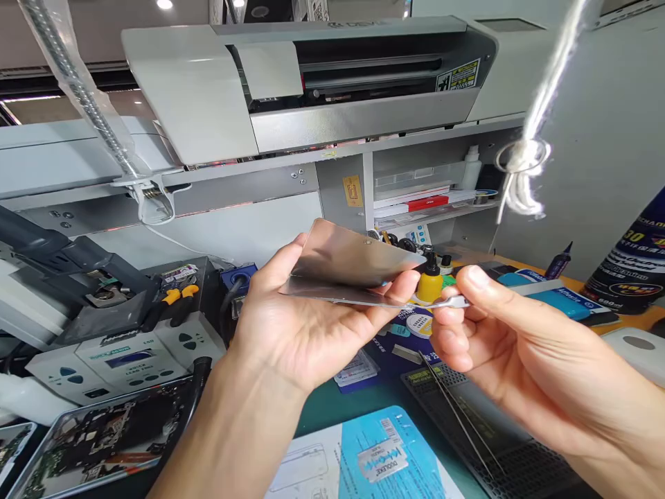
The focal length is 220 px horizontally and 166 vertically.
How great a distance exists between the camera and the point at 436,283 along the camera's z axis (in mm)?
407

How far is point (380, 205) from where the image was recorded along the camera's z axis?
14.81 inches

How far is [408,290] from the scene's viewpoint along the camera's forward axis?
0.494 ft

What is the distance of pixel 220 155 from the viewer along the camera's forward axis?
9.17 inches

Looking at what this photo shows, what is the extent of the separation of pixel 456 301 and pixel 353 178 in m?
0.293

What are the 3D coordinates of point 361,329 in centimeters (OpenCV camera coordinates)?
(1.8, 7.2, 15.5)

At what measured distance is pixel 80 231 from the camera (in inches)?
13.49

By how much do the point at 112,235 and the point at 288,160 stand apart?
17.54 inches

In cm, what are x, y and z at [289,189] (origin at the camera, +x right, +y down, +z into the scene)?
(-9.5, -17.0, 47.0)

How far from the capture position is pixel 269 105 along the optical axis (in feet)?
0.862

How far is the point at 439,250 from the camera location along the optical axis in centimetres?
60.4

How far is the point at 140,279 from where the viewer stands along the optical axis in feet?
0.957

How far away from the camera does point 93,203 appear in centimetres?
33.2

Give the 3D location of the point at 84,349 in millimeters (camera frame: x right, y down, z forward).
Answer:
(-290, 157, 220)
